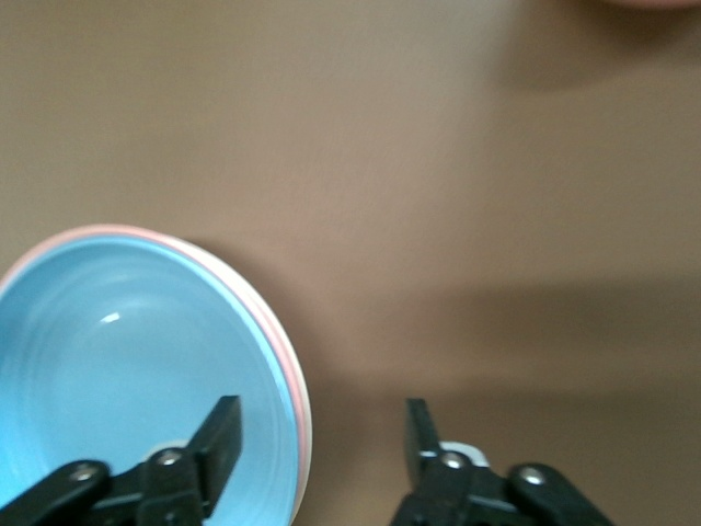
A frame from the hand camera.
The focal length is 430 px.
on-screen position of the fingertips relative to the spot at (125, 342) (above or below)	below
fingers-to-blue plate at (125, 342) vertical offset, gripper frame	up by 0.4 in
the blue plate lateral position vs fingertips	left by 4.3 in
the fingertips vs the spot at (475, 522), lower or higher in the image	higher
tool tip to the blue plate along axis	2.5 in
